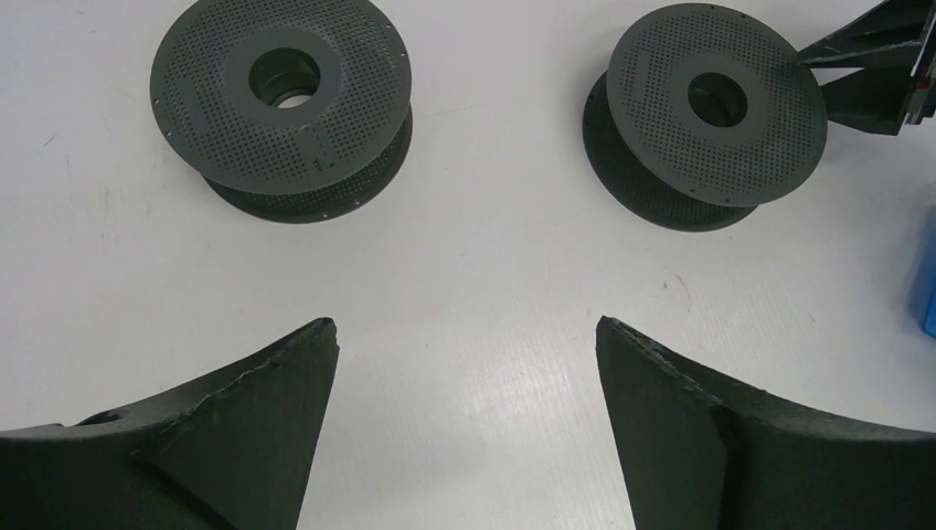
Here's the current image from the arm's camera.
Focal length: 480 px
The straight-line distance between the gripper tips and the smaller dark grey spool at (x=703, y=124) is 0.349 m.
